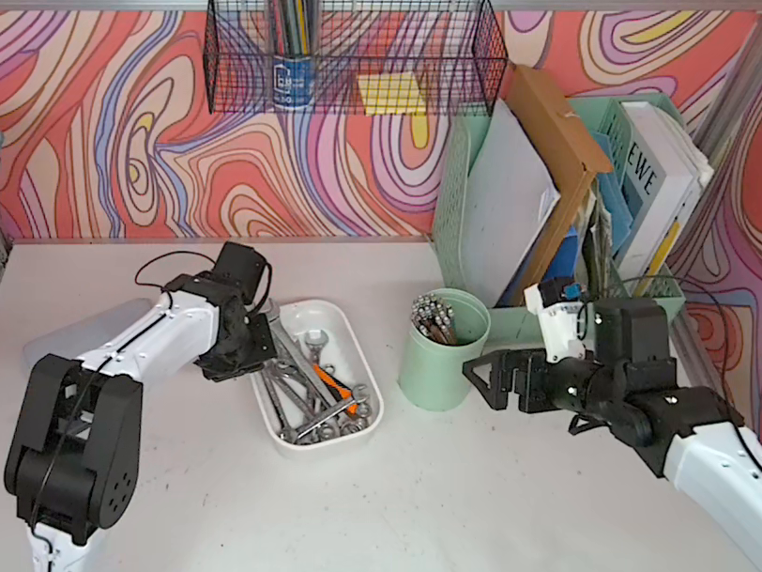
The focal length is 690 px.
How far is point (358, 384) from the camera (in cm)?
99.5
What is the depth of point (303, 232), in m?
1.261
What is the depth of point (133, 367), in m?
0.584
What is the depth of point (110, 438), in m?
0.542
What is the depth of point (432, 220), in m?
1.221
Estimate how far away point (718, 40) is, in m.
0.978
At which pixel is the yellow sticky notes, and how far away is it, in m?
(396, 94), 0.933 m
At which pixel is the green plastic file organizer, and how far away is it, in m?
(582, 195), 0.943 m
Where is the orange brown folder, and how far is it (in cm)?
(573, 156), 85.5 cm
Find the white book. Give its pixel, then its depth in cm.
(680, 171), 94.6 cm
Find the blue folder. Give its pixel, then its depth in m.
(562, 267), 0.971 m
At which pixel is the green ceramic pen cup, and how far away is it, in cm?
(447, 328), 89.6 cm
